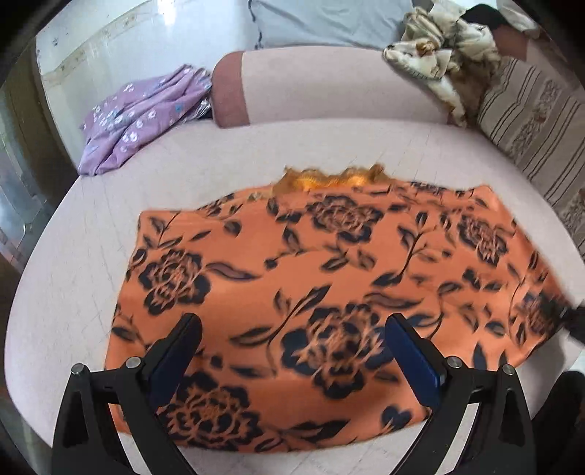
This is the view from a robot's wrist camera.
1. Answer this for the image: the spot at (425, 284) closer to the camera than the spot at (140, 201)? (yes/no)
Yes
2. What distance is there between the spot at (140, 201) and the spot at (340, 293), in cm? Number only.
33.7
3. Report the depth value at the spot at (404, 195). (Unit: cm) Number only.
24.3
